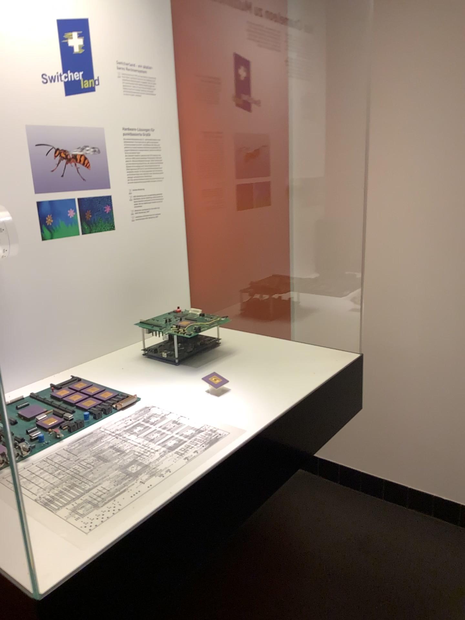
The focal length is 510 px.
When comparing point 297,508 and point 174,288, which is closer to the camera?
point 174,288

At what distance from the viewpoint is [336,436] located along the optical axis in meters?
2.20

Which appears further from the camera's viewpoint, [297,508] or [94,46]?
[297,508]

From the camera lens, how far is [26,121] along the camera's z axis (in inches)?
42.9

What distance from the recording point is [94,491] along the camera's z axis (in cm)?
78

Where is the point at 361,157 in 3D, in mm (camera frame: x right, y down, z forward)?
(290, -327, 1148)

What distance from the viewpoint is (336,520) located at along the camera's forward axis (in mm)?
2012

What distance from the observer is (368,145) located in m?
1.86

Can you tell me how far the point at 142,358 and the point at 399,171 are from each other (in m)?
1.13

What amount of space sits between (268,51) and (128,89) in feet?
2.51

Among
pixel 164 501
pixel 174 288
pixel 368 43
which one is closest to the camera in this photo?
pixel 164 501

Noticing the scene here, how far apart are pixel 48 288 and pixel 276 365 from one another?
1.85 ft

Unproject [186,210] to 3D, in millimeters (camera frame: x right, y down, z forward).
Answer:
(-140, -287, 1591)

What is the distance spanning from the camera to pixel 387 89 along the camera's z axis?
1.76 meters

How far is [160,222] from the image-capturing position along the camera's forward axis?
1.48 metres

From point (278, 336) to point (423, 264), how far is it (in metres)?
0.65

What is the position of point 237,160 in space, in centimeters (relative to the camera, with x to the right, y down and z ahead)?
(2, -50, 178)

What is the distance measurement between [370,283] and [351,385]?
30.9 inches

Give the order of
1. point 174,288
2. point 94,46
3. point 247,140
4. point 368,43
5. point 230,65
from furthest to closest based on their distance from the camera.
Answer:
point 247,140 → point 230,65 → point 174,288 → point 94,46 → point 368,43

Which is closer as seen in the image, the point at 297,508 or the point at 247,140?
the point at 247,140

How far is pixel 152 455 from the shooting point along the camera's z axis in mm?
875

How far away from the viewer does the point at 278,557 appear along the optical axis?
72.4 inches

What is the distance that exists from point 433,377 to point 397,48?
116 centimetres
